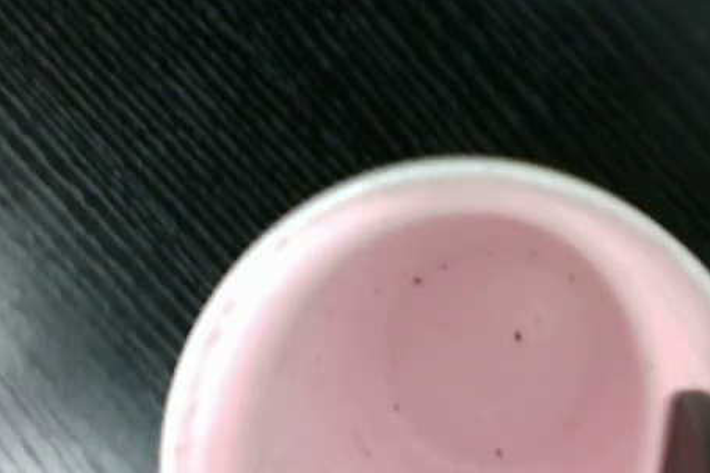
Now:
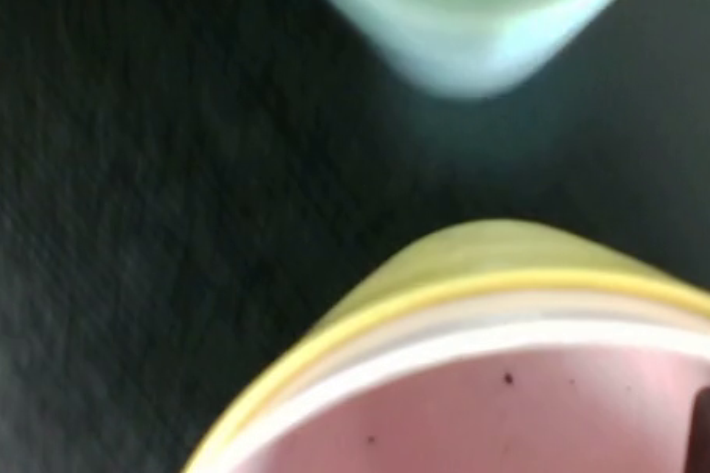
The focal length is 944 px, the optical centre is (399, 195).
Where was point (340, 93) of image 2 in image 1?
out of view
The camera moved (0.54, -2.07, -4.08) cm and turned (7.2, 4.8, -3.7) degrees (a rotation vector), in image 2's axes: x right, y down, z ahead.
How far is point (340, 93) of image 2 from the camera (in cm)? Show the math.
Same point in image 1: out of view, so can't triangulate
Estimated depth ≈ 26.7 cm
